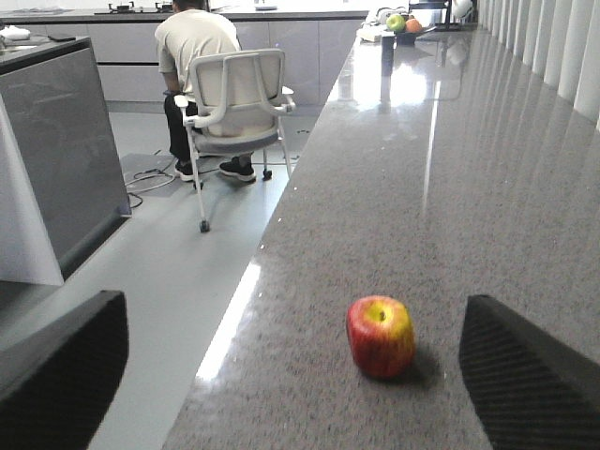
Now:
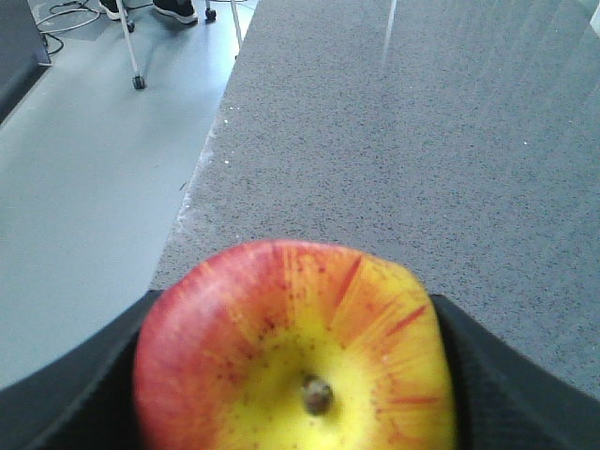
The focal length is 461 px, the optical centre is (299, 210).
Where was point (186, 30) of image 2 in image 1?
[246, 186]
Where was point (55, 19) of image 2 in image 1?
[138, 182]
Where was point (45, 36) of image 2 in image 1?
[128, 194]
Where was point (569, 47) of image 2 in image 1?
[580, 145]
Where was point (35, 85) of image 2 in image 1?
[116, 232]
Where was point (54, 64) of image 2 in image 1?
[134, 215]
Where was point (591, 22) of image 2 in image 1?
[598, 130]
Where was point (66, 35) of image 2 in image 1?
[145, 193]
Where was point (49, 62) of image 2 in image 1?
[130, 214]
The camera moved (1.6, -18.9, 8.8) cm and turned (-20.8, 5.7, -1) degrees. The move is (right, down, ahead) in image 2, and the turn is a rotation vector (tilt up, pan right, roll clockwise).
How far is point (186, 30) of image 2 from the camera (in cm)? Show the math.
Match in image 1: (246, 186)
Lens distortion: small
With the camera's turn undone = (246, 186) rotated by (20.8, -5.7, 1) degrees = (193, 3)
Shift in y = 3 - 30 = -27 px
Pixels from centre = 3 - 210 = -207 px
Depth = (focal length * move down - pixels from centre * move ahead) / shift = (461 * (-18.9) - (-207) * 8.8) / (-27) = (-8712.9 - (-1821.6)) / (-27) = -6891.3 / (-27) = 255.2 cm
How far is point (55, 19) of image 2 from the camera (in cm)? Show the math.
Match in image 1: (138, 182)
Lens distortion: small
With the camera's turn undone = (138, 182) rotated by (20.8, -5.7, 1) degrees = (67, -7)
Shift in y = -7 - 19 = -26 px
Pixels from centre = -7 - 210 = -217 px
Depth = (focal length * move down - pixels from centre * move ahead) / shift = (461 * (-18.9) - (-217) * 8.8) / (-26) = (-8712.9 - (-1909.6)) / (-26) = -6803.3 / (-26) = 261.7 cm
